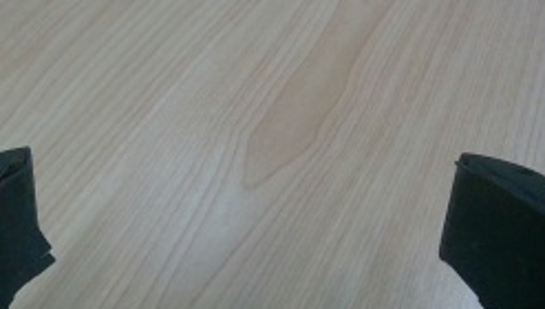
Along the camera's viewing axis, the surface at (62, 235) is 0.156 metres out.
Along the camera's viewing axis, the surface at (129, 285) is 0.145 metres out.
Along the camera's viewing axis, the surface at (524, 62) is 0.212 metres out.
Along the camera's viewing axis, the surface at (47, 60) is 0.217 metres out.
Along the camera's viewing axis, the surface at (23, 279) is 0.085 metres out.
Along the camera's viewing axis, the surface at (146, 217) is 0.161 metres out.
